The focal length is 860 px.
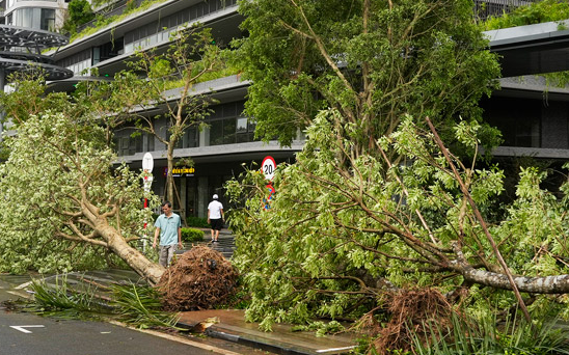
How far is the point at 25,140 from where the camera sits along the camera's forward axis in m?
18.8

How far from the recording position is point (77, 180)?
17.6 metres

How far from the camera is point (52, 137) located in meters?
18.9

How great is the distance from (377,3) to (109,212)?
37.3ft

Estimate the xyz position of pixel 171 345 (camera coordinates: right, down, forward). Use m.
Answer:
(-1.55, 2.30, 11.90)

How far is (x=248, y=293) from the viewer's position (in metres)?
14.4

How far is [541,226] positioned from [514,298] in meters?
1.17

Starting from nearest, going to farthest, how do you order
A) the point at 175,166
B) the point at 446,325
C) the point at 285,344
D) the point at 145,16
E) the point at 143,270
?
the point at 446,325 < the point at 285,344 < the point at 143,270 < the point at 175,166 < the point at 145,16

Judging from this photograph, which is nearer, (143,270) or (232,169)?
(143,270)

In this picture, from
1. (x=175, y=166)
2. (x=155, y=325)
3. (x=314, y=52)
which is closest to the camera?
(x=155, y=325)

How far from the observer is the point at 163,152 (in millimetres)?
48659

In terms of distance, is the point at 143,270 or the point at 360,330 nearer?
the point at 360,330

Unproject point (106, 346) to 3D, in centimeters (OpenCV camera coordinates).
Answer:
(-241, 228, 1166)

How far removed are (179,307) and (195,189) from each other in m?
38.0

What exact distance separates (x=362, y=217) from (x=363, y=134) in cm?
1233

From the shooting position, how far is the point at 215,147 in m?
42.8

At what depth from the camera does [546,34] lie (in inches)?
1002

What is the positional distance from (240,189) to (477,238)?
231 inches

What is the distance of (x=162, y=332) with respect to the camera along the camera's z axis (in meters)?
13.1

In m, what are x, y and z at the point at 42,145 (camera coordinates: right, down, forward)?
(-5.19, -0.68, 18.29)

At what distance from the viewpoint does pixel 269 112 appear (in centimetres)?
2629

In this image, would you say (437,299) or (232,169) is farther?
(232,169)

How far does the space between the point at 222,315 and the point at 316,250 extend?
3380 mm
